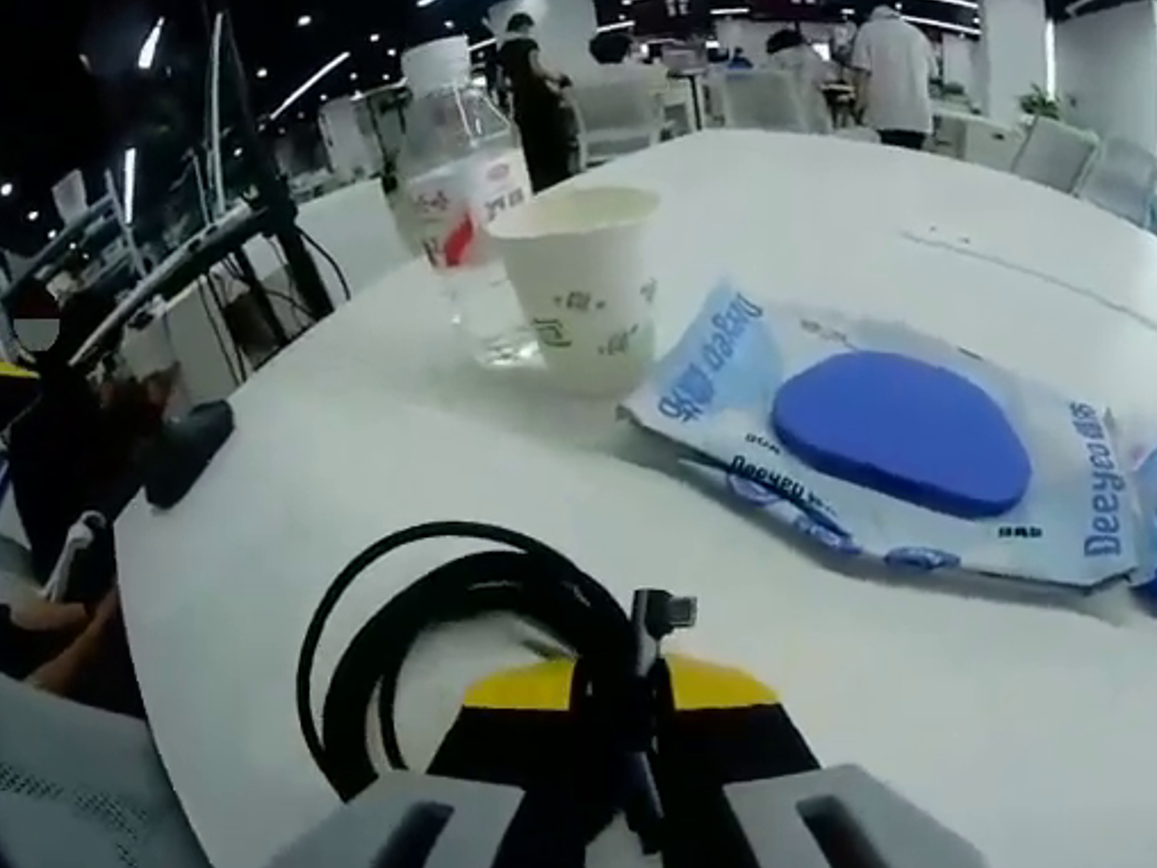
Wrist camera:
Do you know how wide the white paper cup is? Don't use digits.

six centimetres

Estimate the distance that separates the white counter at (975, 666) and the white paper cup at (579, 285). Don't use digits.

nineteen centimetres

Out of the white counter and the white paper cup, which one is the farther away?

the white paper cup

